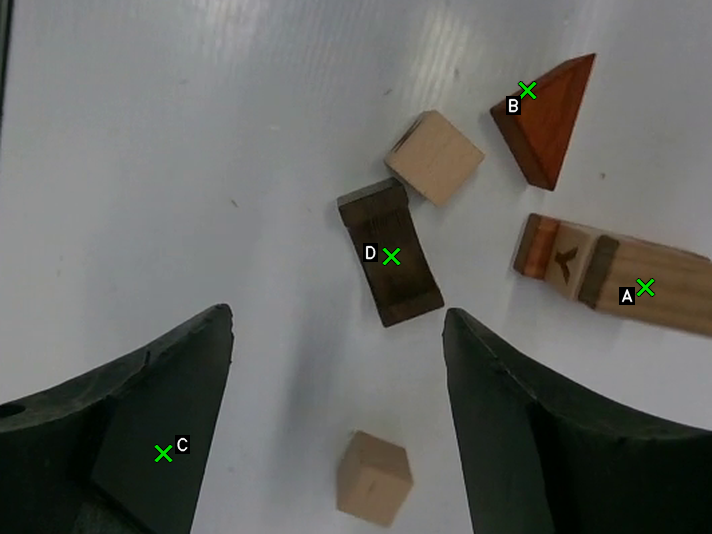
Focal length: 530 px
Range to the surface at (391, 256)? Around 246 mm.
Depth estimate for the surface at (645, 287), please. Around 208 mm.
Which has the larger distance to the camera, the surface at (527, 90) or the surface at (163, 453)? The surface at (527, 90).
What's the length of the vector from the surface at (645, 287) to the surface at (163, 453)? Around 188 mm.
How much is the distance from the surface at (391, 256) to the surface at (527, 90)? Around 93 mm.
